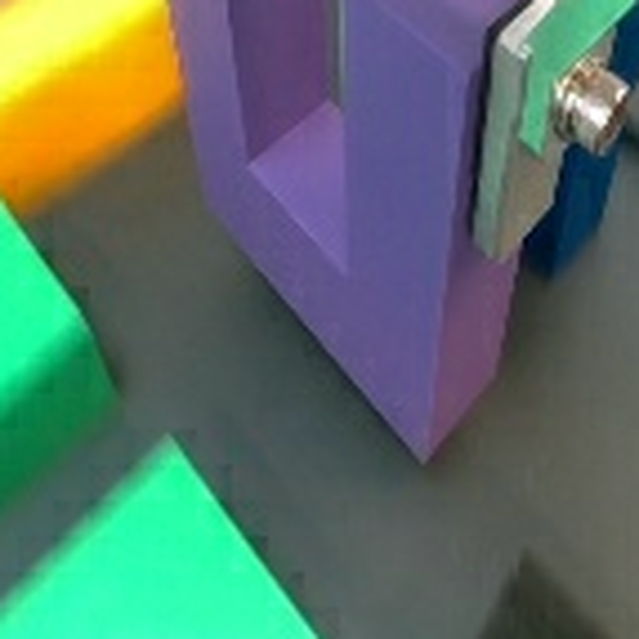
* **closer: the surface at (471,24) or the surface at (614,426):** surface at (471,24)
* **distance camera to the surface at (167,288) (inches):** 9.6
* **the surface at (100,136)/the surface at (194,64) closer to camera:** surface at (194,64)
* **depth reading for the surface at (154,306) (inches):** 9.5
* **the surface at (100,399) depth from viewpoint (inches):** 8.6
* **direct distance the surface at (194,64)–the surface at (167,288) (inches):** 2.4
